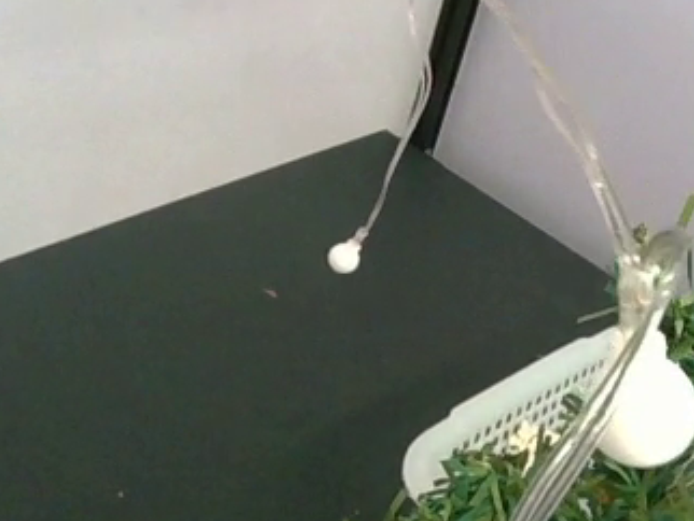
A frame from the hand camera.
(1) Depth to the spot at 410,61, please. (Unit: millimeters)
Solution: 957 mm
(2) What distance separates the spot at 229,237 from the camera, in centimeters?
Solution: 77.6 cm
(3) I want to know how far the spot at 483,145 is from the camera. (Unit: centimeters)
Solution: 99.5 cm
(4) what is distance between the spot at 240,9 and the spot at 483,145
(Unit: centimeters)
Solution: 36.8 cm
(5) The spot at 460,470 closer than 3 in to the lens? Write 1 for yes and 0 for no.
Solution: 0
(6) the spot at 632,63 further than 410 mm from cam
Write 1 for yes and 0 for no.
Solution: 1
